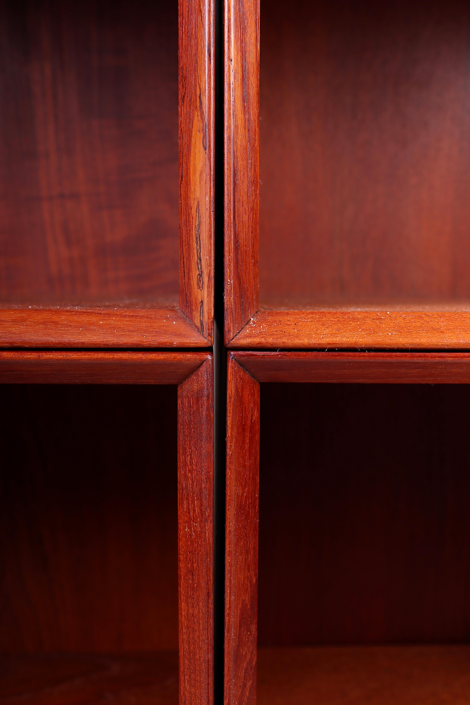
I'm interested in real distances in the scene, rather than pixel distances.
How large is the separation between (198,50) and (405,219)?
15.8 inches

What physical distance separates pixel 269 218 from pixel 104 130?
9.0 inches

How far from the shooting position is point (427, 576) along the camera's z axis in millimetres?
698

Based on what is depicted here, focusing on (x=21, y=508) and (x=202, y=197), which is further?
(x=21, y=508)

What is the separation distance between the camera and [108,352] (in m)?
0.34

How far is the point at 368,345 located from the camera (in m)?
0.34

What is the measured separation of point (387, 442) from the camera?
68cm

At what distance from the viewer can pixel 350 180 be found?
633mm

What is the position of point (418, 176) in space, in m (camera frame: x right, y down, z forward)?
(0.23, -0.22, 0.64)

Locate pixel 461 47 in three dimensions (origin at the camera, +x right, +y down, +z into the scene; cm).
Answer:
(28, -37, 62)

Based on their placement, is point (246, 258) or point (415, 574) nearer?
point (246, 258)

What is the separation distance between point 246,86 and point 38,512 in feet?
1.91

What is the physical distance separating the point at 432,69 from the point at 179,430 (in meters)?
0.57

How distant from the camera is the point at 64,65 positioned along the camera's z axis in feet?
2.01

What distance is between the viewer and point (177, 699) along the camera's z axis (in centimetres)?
59

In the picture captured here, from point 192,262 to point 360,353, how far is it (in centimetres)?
13

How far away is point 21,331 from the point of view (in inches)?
13.1

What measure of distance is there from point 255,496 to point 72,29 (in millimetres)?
586

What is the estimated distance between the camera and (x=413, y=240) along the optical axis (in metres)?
0.64

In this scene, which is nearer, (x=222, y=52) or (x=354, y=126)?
(x=222, y=52)

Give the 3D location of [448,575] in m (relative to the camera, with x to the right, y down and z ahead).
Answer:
(0.29, 0.30, 0.70)
